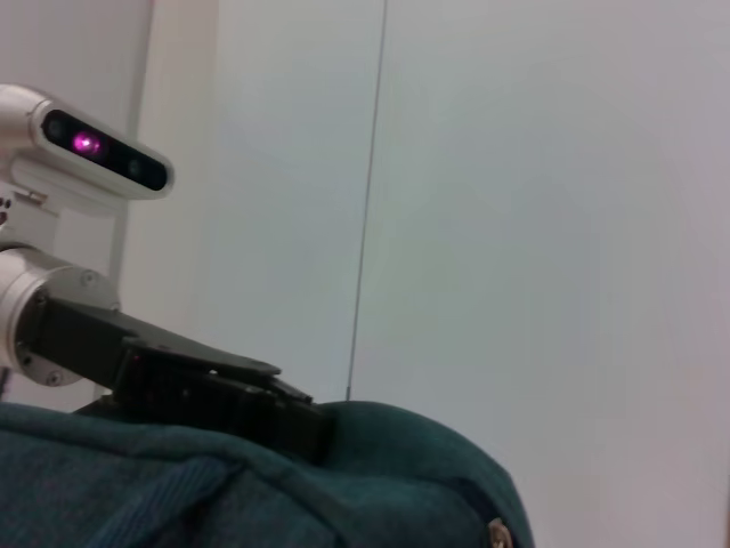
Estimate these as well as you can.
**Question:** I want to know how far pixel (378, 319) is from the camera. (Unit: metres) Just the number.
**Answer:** 0.670

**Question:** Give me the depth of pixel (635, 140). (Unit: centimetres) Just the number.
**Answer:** 48.5

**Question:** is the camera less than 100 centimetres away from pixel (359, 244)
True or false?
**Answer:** true

